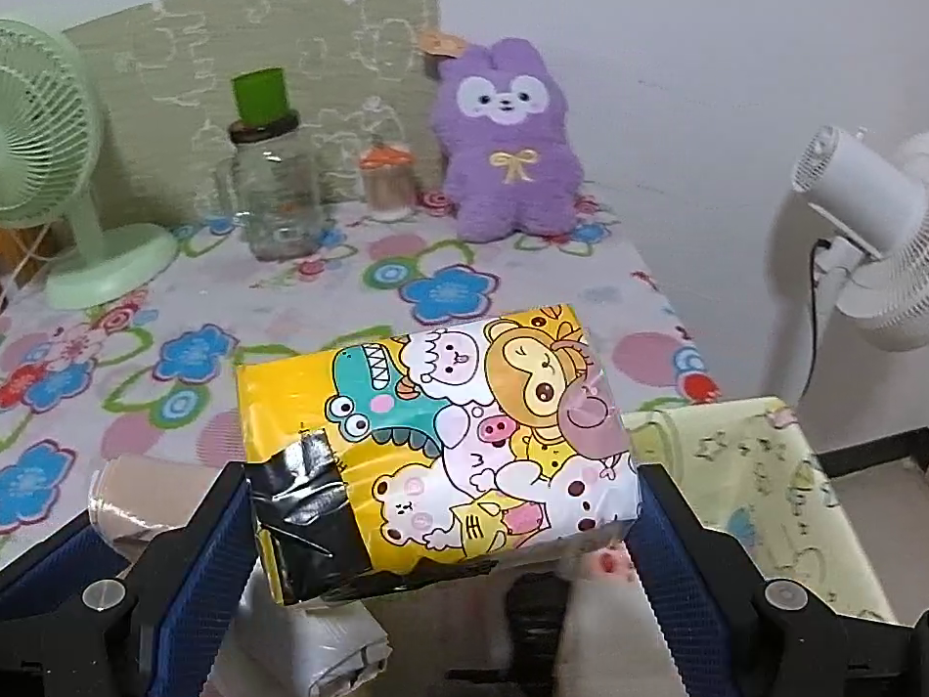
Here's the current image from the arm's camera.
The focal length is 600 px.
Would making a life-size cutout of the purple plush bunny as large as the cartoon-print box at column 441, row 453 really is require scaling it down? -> Yes.
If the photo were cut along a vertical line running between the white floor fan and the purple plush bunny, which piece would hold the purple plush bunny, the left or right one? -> Left.
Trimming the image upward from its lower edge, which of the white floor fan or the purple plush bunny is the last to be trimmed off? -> The purple plush bunny.
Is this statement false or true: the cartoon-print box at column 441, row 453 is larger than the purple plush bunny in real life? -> False.
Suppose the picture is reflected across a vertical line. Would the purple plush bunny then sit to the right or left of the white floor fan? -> Right.
